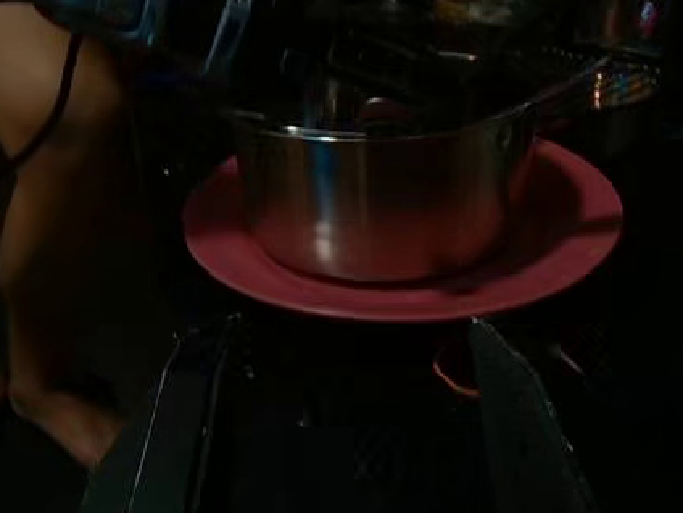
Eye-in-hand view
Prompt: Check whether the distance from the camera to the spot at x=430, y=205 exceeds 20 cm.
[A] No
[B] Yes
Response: B

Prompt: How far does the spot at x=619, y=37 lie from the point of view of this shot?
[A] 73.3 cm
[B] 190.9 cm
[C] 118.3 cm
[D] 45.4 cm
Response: D

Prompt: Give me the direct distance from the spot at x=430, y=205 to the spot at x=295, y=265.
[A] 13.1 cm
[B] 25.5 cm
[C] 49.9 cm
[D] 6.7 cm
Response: D

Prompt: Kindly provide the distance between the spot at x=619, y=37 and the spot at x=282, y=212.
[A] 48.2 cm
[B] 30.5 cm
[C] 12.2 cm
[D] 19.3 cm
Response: B

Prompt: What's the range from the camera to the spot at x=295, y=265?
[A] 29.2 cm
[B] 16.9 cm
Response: A

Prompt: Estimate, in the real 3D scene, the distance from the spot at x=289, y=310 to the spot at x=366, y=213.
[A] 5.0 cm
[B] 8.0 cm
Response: A

